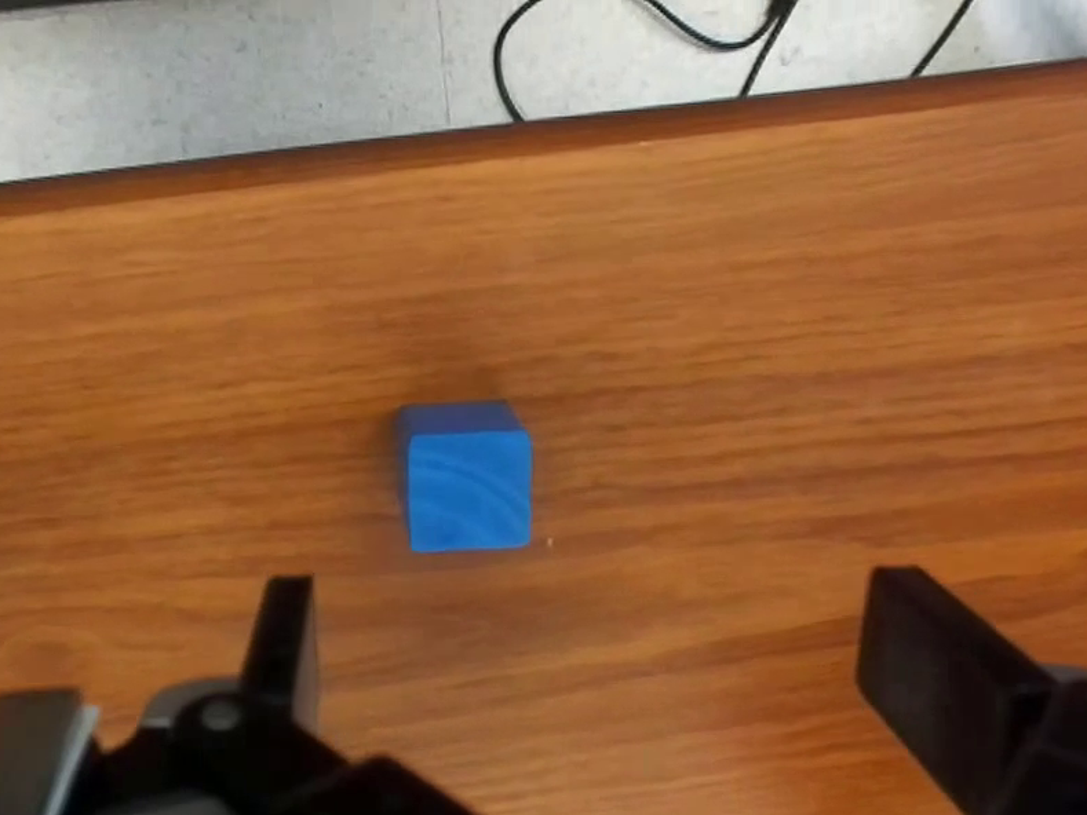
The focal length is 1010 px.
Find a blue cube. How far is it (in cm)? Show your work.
Position in the image: (462, 438)
Edge pixels: (399, 480), (530, 473)
Size in pixels = √((530 - 399)² + (480 - 473)²) = 131 px
Physical size ≈ 3.0 cm
Depth = focal length × physical size / size in pixels = 1010 × 3.0 / 131 = 23.1 cm
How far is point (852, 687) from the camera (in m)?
0.309
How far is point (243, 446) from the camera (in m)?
0.267
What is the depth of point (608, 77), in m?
0.925
